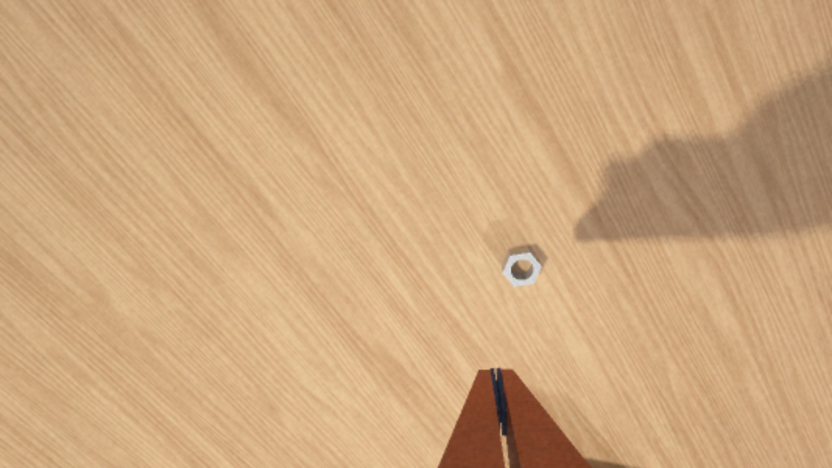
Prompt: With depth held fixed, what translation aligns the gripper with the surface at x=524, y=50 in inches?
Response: About 0.6 inches right and 3.8 inches up.

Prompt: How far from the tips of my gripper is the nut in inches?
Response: That's about 3.6 inches.

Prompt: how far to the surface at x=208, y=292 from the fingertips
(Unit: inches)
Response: Distance is 6.5 inches.

